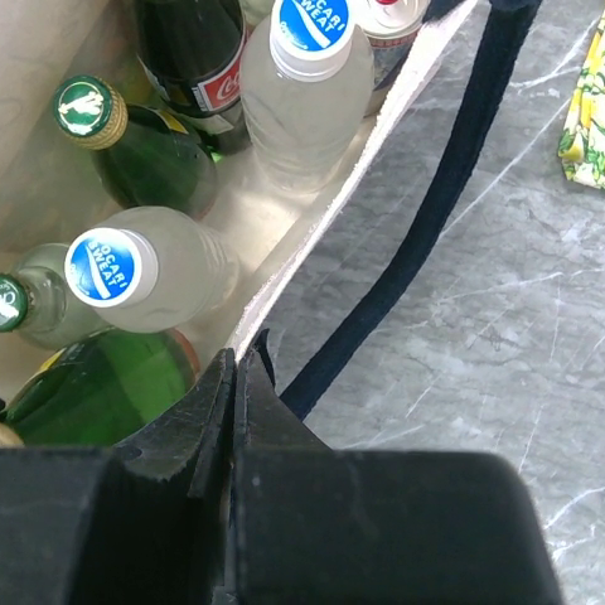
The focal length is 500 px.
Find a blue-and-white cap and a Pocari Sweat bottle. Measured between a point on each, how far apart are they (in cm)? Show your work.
Blue-and-white cap: at (311, 30), depth: about 17.3 cm
Pocari Sweat bottle: at (305, 68), depth: about 18.5 cm
Gap in the image plane: about 0.8 cm
Depth gap = 18.5 - 17.3 = 1.2 cm
Total distance = sqrt(gap in the image plane^2 + depth gap^2) = sqrt(0.8^2 + 1.2^2) = 1.4 cm
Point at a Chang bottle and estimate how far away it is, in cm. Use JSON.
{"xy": [151, 158], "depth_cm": 25.7}
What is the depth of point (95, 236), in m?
0.18
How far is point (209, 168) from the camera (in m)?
0.32
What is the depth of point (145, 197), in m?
0.29
